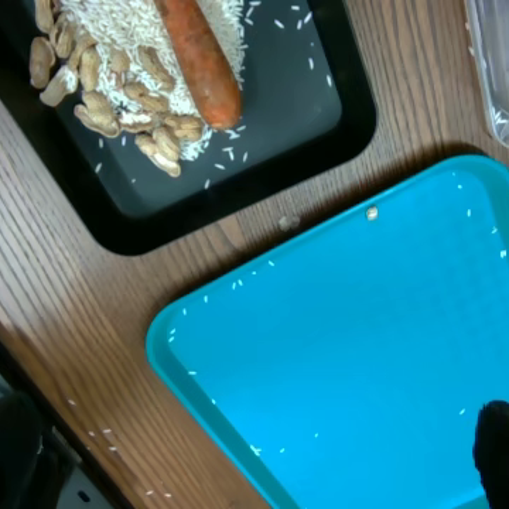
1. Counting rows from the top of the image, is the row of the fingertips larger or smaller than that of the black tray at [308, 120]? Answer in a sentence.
The row number is larger for the fingertips.
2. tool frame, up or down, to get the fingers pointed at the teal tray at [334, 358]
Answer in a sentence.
In the tool frame, pointing straight at the teal tray at [334, 358] requires the gripper to move down.
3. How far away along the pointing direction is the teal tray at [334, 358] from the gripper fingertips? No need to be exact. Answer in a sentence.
The gripper's remaining advance to be level with the teal tray at [334, 358] is 24 cm.
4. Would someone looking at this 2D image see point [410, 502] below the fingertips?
Yes.
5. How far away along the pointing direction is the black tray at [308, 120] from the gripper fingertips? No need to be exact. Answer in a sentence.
The gripper's remaining advance to be level with the black tray at [308, 120] is 24 cm.
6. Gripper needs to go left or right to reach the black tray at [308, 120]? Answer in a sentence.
The black tray at [308, 120] is positioned to the gripper's right.
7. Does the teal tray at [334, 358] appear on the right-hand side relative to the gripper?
Yes
